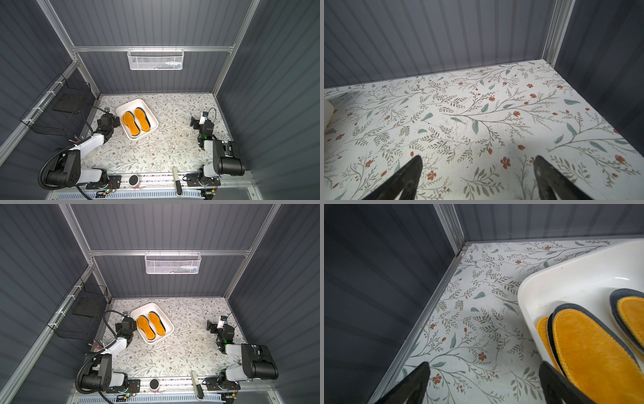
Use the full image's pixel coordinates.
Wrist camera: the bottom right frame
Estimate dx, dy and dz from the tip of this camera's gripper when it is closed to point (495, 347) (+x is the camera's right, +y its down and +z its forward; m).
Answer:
(0.022, 0.027, 0.116)

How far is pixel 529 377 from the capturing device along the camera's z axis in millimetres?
178

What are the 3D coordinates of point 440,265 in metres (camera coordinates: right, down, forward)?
(-0.158, -0.131, 0.414)

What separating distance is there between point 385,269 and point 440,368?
233 mm

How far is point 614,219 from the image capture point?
0.29 meters

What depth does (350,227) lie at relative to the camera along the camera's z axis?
191 mm

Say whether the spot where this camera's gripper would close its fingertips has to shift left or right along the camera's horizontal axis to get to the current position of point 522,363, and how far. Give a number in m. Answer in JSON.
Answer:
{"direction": "right", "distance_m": 0.065}

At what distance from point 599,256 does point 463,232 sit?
42.3 centimetres

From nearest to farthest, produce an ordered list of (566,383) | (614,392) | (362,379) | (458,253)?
1. (566,383)
2. (614,392)
3. (362,379)
4. (458,253)

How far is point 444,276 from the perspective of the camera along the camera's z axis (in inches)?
16.86

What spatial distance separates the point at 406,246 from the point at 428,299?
5.98 inches

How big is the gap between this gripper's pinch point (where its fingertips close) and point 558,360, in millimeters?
115

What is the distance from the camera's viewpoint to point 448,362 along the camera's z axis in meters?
0.22

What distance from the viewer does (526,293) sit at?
190 mm

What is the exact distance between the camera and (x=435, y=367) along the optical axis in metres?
0.22

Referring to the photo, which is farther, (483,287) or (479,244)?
(479,244)

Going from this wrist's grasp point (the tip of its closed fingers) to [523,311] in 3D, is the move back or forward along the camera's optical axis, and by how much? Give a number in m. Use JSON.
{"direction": "forward", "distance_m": 0.061}

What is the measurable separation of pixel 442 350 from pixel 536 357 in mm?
178

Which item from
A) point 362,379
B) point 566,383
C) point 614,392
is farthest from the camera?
point 362,379

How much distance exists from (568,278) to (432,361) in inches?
11.86

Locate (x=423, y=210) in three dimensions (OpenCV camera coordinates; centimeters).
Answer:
(-17.1, -25.0, 32.1)

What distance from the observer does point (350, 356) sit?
21.3cm

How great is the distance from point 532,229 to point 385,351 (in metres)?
0.53

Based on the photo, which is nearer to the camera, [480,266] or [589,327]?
[589,327]

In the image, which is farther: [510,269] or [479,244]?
[479,244]

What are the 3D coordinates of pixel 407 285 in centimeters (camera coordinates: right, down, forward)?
(-20.5, -4.8, 30.2)

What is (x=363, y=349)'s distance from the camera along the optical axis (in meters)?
0.23
